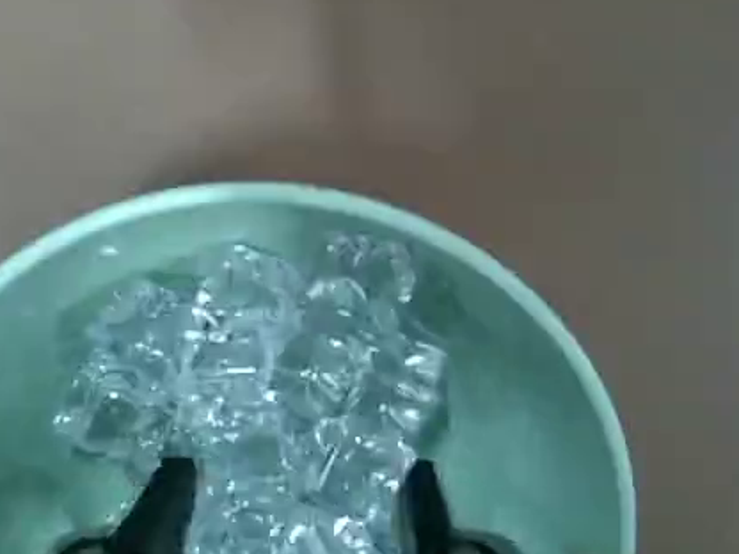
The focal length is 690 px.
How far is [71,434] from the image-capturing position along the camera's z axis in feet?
0.502

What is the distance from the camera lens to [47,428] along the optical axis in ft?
0.487

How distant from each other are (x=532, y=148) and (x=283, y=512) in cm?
10.4

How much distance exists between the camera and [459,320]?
0.144 meters

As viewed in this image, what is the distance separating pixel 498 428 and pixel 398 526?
29 mm

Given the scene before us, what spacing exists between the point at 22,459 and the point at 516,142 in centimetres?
13.2

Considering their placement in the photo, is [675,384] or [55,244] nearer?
[55,244]

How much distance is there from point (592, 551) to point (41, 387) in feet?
0.375

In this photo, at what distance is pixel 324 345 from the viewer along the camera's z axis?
6.07 inches

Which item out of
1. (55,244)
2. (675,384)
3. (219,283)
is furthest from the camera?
(675,384)

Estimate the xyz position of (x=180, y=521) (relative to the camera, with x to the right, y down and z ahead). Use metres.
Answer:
(-0.037, 0.047, 0.131)

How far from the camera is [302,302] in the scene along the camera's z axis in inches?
6.00

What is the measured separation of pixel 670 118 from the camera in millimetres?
166

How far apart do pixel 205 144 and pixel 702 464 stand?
15.3cm

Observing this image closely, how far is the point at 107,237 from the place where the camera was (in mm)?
116

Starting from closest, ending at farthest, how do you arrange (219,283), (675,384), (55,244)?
(55,244) < (219,283) < (675,384)

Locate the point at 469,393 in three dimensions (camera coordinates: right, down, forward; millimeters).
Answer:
(21, 25, 150)

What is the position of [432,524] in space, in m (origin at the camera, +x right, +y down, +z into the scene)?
(0.011, 0.043, 0.120)

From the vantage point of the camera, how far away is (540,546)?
14.2 cm

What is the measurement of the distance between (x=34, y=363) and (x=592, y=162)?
0.133 metres

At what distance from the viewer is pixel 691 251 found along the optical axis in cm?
17.4

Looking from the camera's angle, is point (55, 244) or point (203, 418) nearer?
point (55, 244)

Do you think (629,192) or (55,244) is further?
(629,192)
